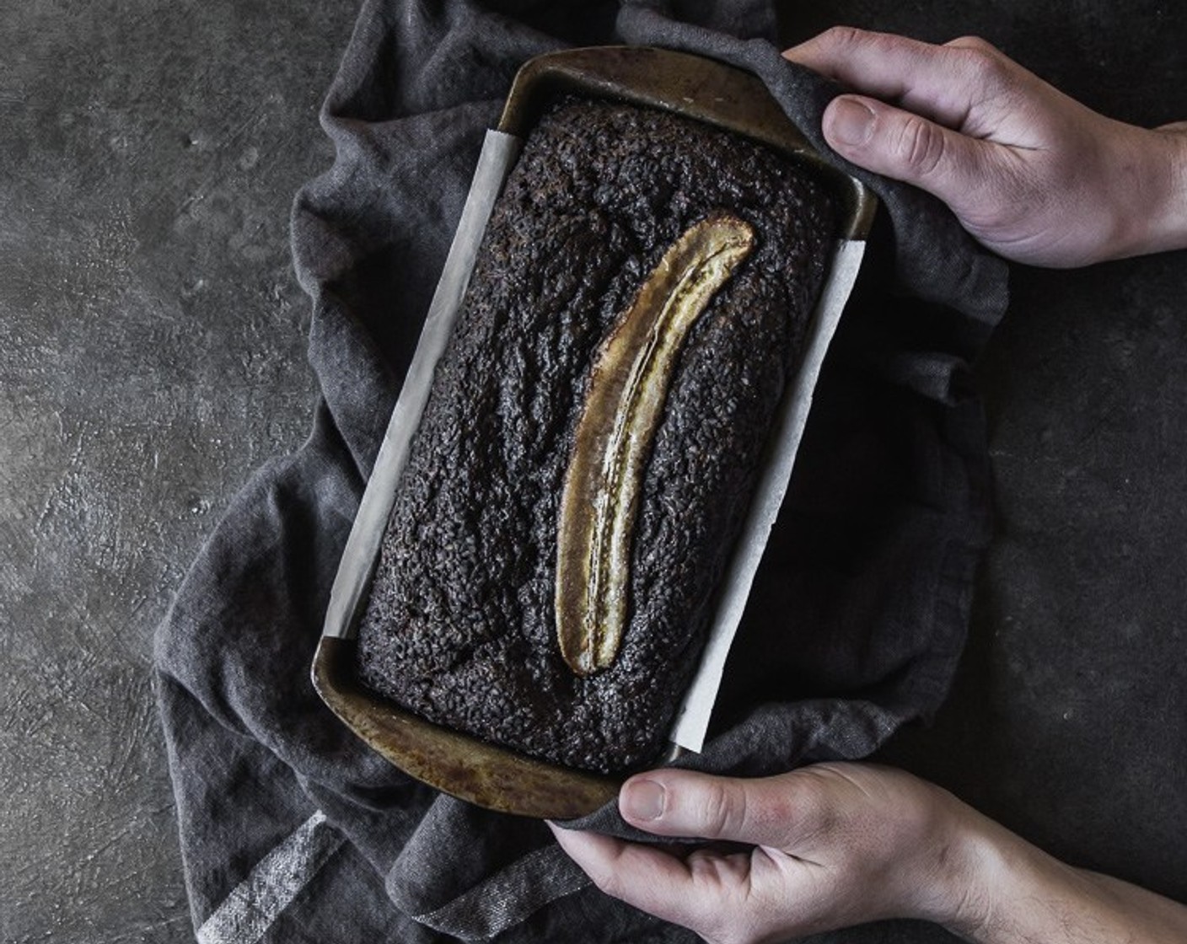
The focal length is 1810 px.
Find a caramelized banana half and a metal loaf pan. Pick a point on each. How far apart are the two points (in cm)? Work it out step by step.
Caramelized banana half: pixel (631, 437), depth ≈ 60.4 cm
Metal loaf pan: pixel (520, 112), depth ≈ 62.4 cm
Gap in the image plane ≈ 11.9 cm
Depth gap = 62.4 − 60.4 = 2.0 cm
Straight-line distance = √(gap in the image plane² + depth gap²) = √(11.9² + 2.0²) = 12.1 cm
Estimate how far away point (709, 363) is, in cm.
60.2
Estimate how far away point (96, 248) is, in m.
0.70
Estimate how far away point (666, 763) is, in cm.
63.4
